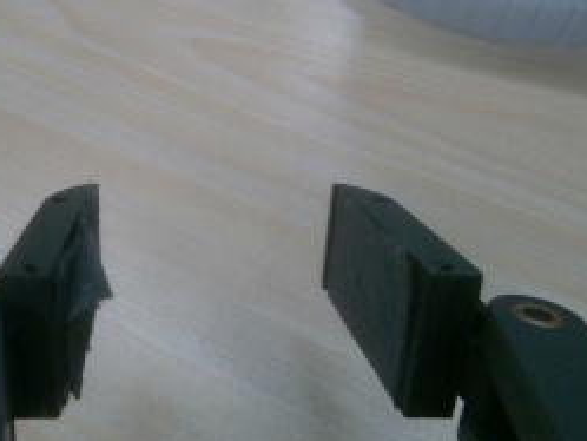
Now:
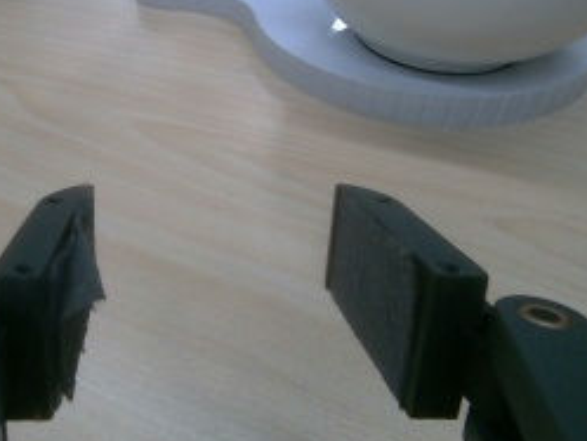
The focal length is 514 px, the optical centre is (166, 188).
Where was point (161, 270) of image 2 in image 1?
[220, 209]
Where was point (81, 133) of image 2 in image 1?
[131, 53]
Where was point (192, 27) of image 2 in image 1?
out of view
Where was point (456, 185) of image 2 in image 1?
[569, 117]
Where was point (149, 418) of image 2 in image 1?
[207, 371]
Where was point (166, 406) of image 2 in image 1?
[225, 360]
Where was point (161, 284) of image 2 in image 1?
[220, 225]
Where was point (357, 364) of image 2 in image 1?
hidden
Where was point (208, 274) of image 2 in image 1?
[273, 215]
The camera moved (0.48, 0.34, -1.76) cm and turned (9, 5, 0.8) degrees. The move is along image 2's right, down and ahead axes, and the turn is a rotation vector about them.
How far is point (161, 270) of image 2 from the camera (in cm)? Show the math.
In image 1: (220, 209)
Lens distortion: small
Corrected for the turn = (220, 209) rotated by (-9, -5, -0.8) degrees = (176, 290)
Shift in y = 290 - 270 = 20 px
Pixels from centre = 290 - 188 = 102 px
Depth = (focal length * move down - pixels from centre * move ahead) / shift = (514 * 0.34 - 102 * (-1.76)) / 20 = (174.76 - (-179.52)) / 20 = 354.28 / 20 = 17.7 cm
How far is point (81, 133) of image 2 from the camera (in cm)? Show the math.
In image 1: (131, 53)
Lens distortion: small
Corrected for the turn = (131, 53) rotated by (-9, -5, -0.8) degrees = (86, 137)
Shift in x = 86 - 81 = 5 px, too small to triangulate
Estimated depth ≈ 23.1 cm
